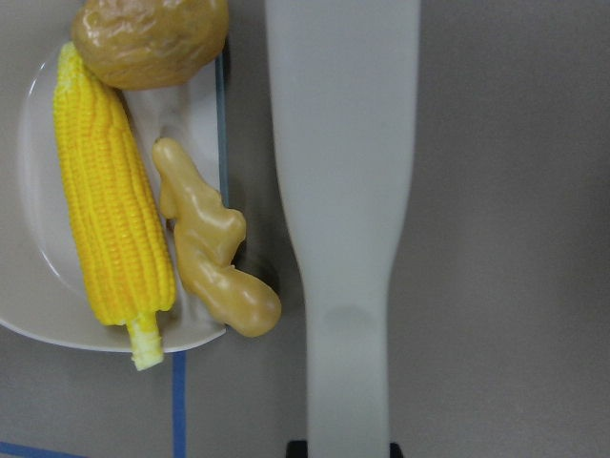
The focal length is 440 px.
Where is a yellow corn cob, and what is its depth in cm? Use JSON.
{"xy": [117, 233], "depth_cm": 25.7}
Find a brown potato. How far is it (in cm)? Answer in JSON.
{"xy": [136, 43], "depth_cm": 23.6}
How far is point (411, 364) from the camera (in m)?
0.279
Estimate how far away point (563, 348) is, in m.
0.257
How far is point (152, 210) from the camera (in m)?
0.272
